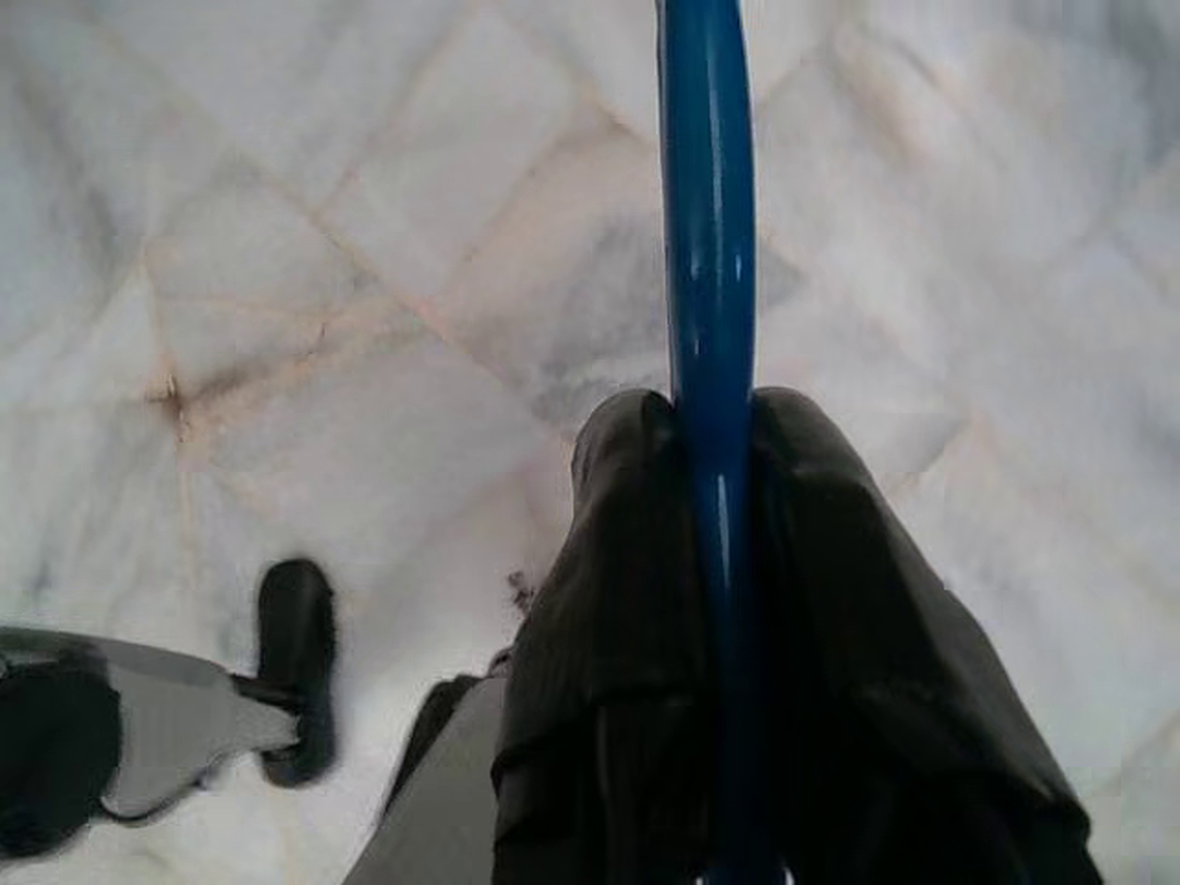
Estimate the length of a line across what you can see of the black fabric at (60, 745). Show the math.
Real size ≈ 8.1 cm
Opposite edges: (60, 664), (60, 843)
Apparent size = 843 - 664 = 179 px
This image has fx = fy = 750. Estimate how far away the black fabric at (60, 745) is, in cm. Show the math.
Distance = focal length × real size / apparent size = 750 × 8.1 / 179 = 33.9 cm
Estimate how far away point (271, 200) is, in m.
0.675
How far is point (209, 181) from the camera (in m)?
0.680
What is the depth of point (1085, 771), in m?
0.622
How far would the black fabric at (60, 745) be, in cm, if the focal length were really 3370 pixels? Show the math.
Distance = focal length × real size / apparent size = 3370 × 8.1 / 179 = 152.5 cm
